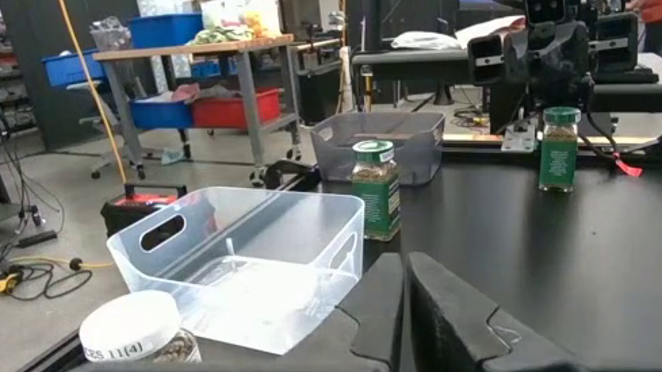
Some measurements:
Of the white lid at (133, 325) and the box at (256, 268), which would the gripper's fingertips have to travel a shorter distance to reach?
The white lid
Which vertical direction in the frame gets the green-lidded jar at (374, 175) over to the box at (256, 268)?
Down
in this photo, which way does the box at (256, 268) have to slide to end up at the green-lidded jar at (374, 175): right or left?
Right
